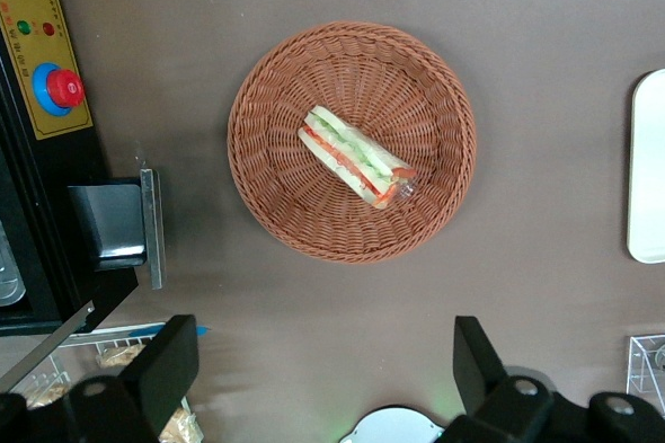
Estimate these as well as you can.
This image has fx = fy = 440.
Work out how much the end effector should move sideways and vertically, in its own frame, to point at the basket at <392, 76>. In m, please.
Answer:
The in-plane displacement from the gripper axis to the basket at <392, 76> amounts to 0.052 m to the right and 0.118 m up.
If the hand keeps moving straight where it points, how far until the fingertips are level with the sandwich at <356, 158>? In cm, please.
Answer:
It's 32.9 cm.
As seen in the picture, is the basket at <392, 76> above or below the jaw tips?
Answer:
In the picture, the basket at <392, 76> is above the jaw tips.
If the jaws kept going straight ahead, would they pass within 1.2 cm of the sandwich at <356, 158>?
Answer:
no
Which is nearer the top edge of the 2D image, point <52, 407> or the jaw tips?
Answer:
The jaw tips are closer to the top edge than point <52, 407>.
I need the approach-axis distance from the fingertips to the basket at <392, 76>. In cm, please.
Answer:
That'd be 38.6 cm.
